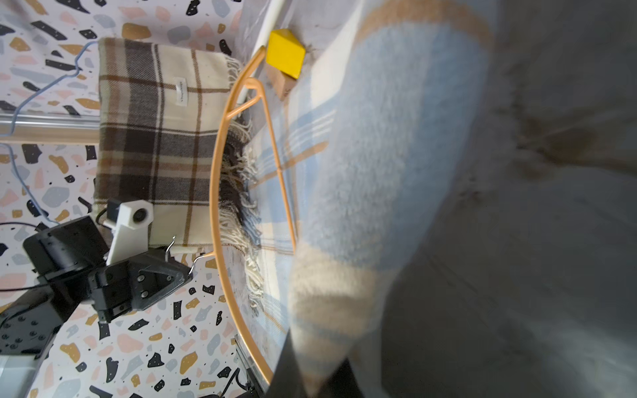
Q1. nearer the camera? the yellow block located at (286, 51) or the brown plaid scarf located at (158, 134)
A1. The yellow block

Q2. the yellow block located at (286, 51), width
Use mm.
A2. 42mm

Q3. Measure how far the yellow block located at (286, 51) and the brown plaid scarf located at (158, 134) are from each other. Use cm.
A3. 34.7cm

